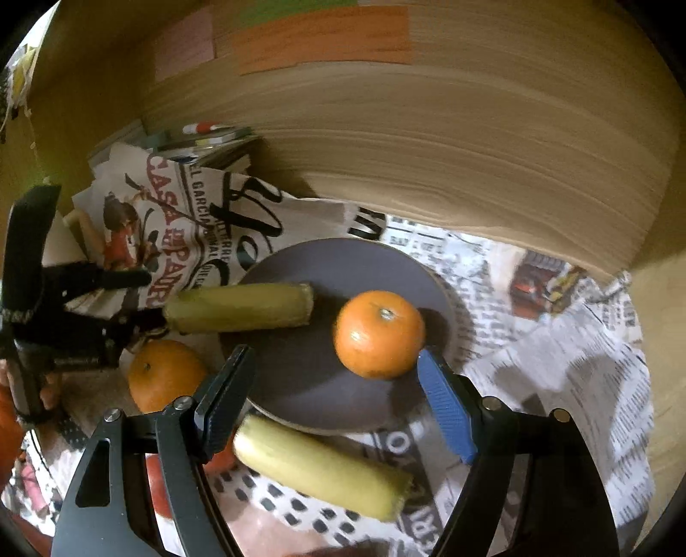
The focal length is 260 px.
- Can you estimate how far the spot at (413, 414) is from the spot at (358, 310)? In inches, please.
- 3.4 in or so.
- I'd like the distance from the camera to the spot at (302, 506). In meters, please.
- Maybe 0.125 m.
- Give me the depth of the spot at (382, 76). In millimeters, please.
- Roughly 192 mm.
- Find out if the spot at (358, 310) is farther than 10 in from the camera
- Nope
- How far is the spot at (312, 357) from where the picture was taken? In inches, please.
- Close to 7.9 in.
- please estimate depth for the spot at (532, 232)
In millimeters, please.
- The depth is 230 mm.
